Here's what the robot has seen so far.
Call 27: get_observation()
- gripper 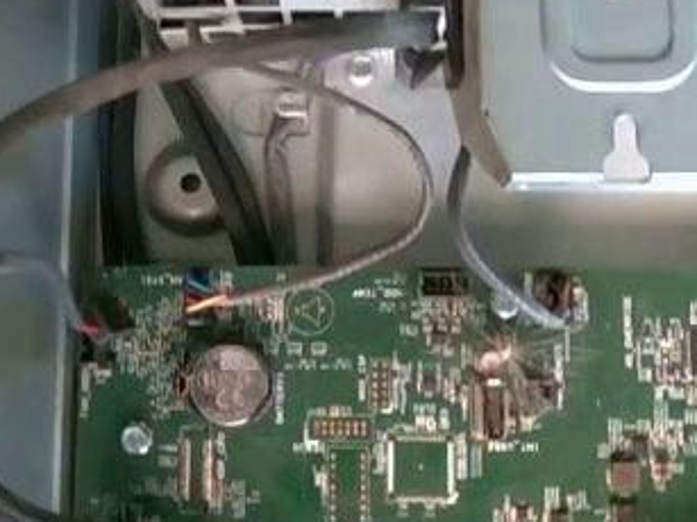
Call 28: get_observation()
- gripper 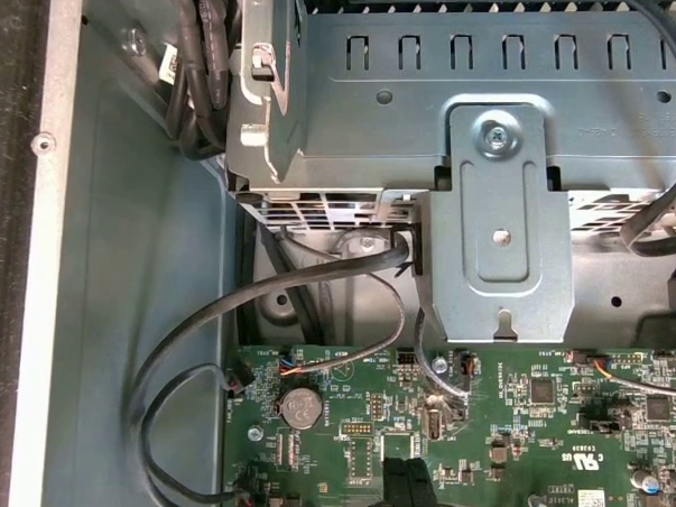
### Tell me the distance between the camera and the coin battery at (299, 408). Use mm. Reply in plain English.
Looks like 223 mm.

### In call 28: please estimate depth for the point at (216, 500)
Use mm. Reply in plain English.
I'd estimate 170 mm.

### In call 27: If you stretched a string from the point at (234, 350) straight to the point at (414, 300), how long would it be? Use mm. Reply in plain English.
I'd say 48 mm.

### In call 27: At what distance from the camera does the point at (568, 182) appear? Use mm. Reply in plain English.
Its depth is about 157 mm.

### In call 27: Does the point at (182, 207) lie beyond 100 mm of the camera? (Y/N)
Y

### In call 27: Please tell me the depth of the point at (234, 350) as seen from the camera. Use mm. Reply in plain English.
It's 227 mm away.

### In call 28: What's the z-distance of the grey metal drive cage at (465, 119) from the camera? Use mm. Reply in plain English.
I'd estimate 159 mm.

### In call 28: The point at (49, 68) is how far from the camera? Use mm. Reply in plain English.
It's about 95 mm away.

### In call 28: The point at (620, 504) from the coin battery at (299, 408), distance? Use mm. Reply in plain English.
Roughly 166 mm.

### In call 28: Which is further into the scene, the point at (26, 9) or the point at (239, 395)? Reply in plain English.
The point at (239, 395) is further.

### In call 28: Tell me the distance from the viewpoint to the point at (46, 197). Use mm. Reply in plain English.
Roughly 91 mm from the viewpoint.

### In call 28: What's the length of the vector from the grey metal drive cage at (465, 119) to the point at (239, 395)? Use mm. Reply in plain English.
169 mm or so.

